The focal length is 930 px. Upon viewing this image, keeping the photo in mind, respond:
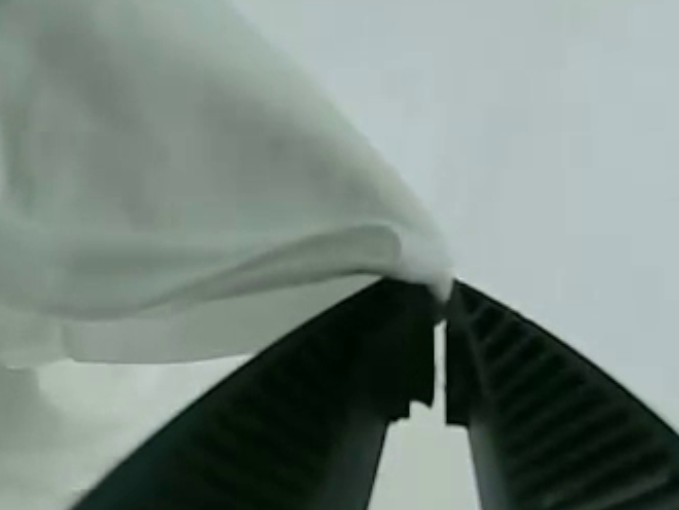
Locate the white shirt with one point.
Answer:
(120, 192)

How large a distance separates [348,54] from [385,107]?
0.02 m

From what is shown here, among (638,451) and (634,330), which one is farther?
(634,330)

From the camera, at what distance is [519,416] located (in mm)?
103

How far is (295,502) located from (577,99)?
8.67 inches

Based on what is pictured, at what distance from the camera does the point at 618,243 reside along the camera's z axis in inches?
11.54

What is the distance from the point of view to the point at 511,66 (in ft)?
0.93

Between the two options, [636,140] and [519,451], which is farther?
[636,140]

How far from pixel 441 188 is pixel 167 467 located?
7.65 inches

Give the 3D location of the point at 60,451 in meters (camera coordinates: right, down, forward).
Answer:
(-0.071, 0.050, 0.262)

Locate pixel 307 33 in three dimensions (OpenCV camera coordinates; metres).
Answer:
(-0.010, -0.065, 0.272)

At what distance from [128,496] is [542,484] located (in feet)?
0.13

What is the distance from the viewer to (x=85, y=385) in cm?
26.0

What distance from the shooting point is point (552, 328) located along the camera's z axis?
292mm

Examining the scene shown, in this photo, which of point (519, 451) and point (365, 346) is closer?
point (519, 451)

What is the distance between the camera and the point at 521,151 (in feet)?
0.94

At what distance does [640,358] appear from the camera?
297mm

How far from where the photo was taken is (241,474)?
3.85 inches
